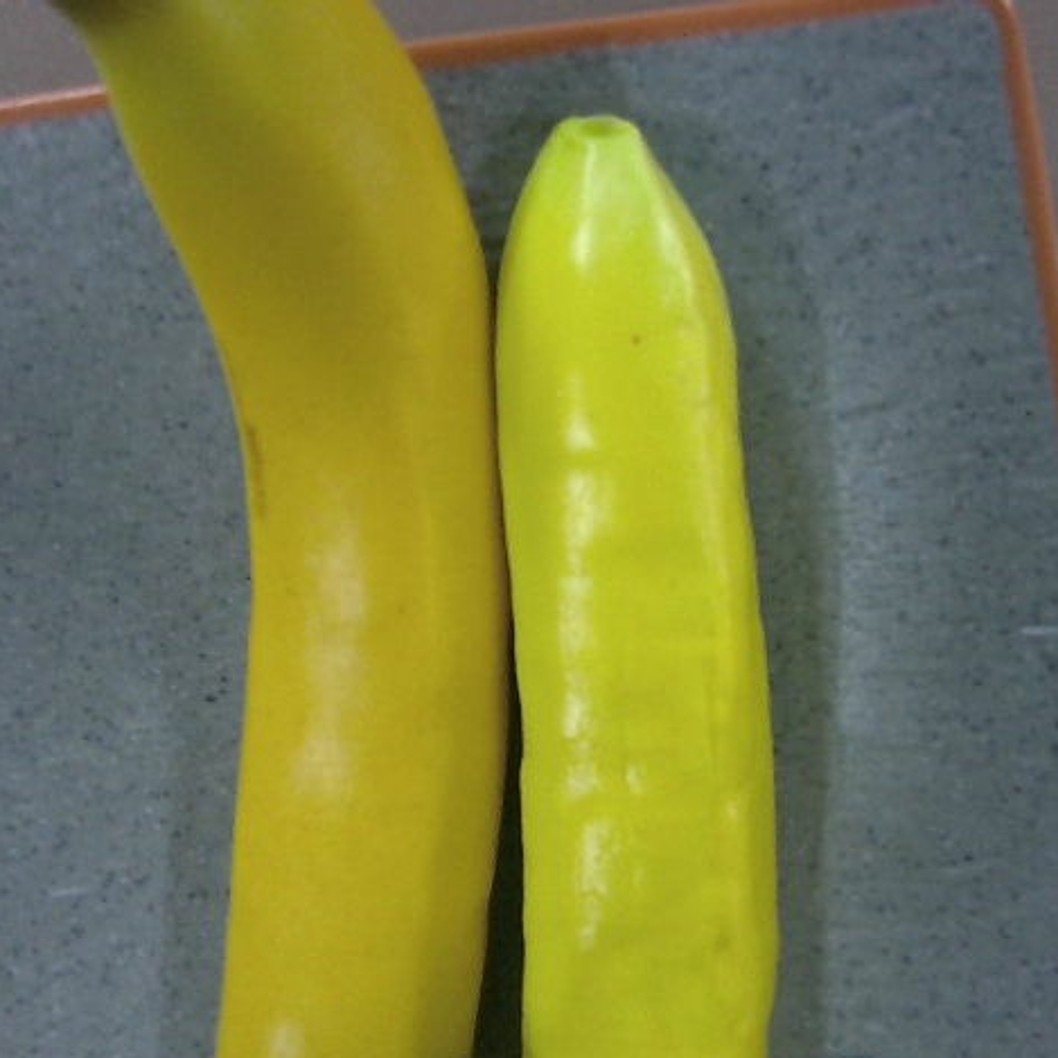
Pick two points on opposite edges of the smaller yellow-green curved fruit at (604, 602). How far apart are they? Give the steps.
Real span ≈ 3.3 cm
Edge pixels: (515, 606), (756, 596)
Span in the image = √((756 − 515)² + (606 − 596)²) = 241 px
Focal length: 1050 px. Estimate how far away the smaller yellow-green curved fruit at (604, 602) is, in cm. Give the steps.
Depth = focal length × real span / span in the image = 1050 × 3.3 / 241 = 14.4 cm
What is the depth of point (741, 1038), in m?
0.137
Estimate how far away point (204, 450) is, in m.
0.163
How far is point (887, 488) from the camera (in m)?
0.164
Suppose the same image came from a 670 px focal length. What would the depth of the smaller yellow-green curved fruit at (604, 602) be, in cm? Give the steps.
Depth = focal length × real span / span in the image = 670 × 3.3 / 241 = 9.2 cm
